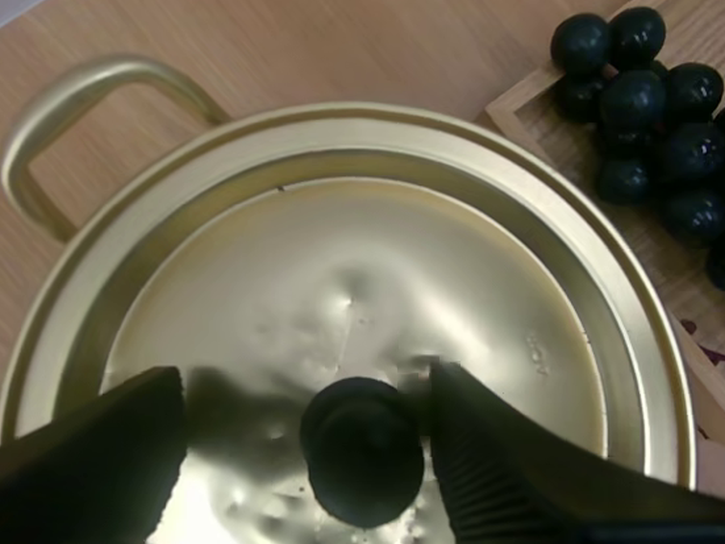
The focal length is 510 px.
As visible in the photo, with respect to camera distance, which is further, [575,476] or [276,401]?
[276,401]

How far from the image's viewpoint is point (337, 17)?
21.0 cm

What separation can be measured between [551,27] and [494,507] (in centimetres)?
20.7

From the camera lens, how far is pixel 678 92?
0.566ft

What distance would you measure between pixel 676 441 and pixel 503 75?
15.3 cm

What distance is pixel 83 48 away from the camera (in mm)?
200

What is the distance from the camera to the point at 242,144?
0.408 feet

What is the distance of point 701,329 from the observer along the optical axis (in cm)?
20.0

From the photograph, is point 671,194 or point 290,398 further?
point 671,194

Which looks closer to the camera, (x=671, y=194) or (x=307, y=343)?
(x=307, y=343)

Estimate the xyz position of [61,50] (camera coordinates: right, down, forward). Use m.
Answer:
(-0.119, -0.087, 0.200)

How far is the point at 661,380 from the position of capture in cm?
13.3

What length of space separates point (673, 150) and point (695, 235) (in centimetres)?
3.0

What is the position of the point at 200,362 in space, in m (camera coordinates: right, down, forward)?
(-0.039, 0.022, 0.124)

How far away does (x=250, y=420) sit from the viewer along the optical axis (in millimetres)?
122

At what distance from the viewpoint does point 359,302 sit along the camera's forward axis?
0.127m

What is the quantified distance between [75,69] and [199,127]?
0.091 m

